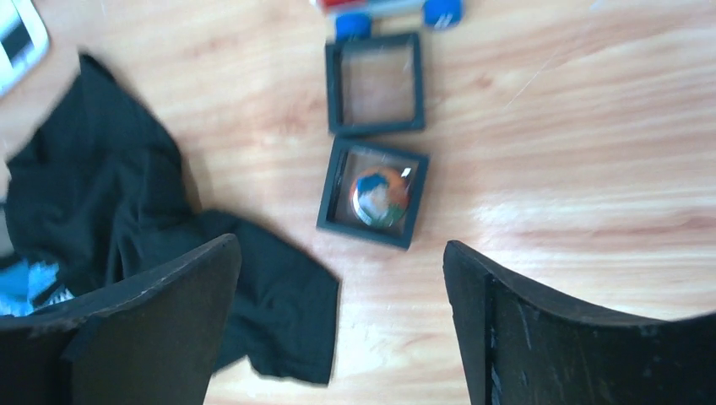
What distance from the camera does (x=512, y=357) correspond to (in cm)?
8.2

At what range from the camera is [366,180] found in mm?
266

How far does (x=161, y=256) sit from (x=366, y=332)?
0.536ft

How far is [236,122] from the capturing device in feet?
1.011

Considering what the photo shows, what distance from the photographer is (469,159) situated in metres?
0.260

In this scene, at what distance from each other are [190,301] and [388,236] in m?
0.174

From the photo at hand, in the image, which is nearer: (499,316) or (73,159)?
(499,316)

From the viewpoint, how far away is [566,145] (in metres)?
0.244

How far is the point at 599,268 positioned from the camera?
0.792 ft

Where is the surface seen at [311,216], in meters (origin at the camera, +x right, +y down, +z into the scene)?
(-0.035, 0.013, 0.294)

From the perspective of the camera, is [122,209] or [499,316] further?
[122,209]

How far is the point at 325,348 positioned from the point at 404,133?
0.595 ft

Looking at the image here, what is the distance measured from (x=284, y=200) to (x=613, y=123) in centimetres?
24.2

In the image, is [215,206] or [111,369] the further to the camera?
[215,206]

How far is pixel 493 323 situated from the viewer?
0.093m

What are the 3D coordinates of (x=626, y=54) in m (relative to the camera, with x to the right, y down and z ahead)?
(0.177, -0.095, 0.233)

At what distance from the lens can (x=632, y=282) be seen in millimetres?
236
